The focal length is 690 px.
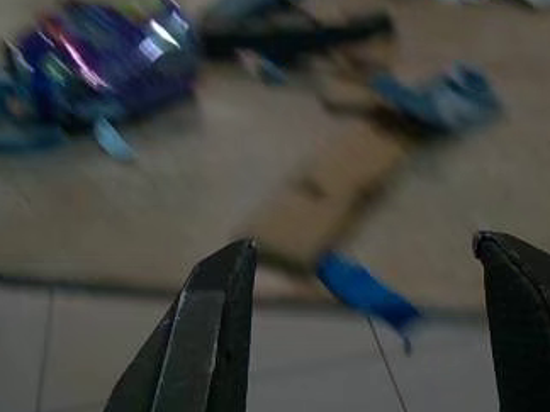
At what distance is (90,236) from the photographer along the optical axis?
1.151 feet

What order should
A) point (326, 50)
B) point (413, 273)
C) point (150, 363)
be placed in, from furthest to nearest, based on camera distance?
1. point (326, 50)
2. point (413, 273)
3. point (150, 363)

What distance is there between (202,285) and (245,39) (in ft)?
1.378

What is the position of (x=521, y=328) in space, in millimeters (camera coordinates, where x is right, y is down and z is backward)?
(32, 16, -91)

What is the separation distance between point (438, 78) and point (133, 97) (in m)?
0.196

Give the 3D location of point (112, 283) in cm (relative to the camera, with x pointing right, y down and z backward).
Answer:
(-7.3, 3.5, -32.3)

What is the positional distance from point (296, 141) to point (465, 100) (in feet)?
0.366

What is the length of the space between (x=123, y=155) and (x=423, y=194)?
0.176m

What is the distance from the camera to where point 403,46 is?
0.543 metres

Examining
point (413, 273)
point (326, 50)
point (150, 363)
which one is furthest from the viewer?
point (326, 50)

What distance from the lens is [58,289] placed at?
1.071ft

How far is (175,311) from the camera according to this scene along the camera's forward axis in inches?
3.61

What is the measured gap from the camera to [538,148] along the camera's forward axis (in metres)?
0.407

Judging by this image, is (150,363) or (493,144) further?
(493,144)

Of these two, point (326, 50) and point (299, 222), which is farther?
point (326, 50)

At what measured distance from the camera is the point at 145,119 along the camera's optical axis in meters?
0.451

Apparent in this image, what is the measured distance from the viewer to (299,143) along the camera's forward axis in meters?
0.417

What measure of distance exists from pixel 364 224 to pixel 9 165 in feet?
0.690

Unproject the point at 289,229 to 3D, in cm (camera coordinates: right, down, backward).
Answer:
(0.7, 1.1, -34.3)

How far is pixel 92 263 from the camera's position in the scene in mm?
333

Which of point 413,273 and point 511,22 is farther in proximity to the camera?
point 511,22

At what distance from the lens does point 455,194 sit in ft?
1.205

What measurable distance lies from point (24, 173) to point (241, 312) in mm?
338
